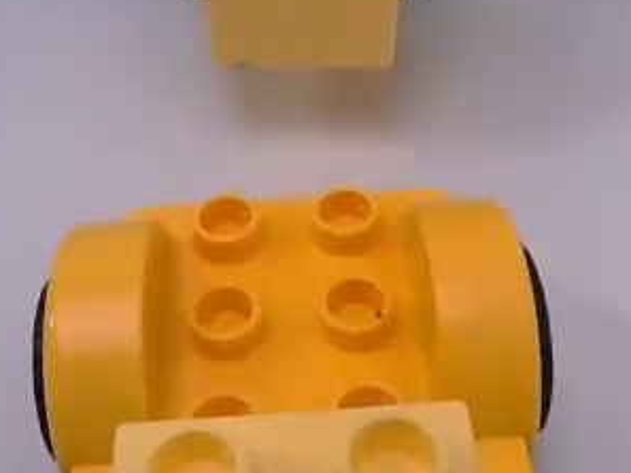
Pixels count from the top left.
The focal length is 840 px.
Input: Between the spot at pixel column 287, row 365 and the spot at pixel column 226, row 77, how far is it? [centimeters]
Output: 9.1 centimeters
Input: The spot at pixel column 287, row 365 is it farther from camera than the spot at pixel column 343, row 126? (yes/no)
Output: no
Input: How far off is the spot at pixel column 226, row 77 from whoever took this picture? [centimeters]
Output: 17.7 centimeters
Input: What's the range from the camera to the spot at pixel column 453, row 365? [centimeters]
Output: 9.3 centimeters
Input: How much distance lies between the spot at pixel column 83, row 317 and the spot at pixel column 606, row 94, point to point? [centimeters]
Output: 11.6 centimeters
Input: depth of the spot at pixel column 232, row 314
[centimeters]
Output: 10.7 centimeters
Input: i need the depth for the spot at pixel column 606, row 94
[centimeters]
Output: 16.6 centimeters
